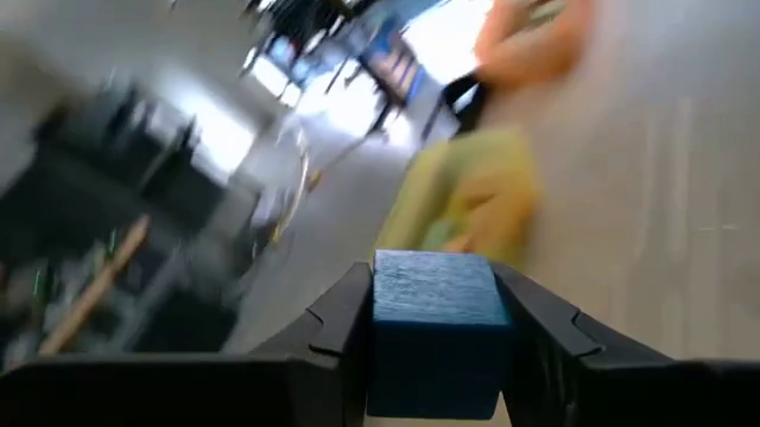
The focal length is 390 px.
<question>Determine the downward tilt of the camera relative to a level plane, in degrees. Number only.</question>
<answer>32</answer>
